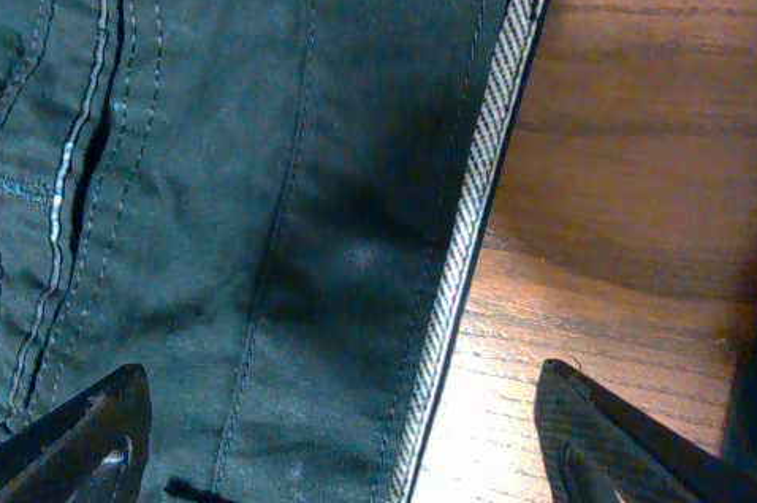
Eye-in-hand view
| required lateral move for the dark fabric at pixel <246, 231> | Left |
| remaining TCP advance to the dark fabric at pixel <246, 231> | 0.055 m |
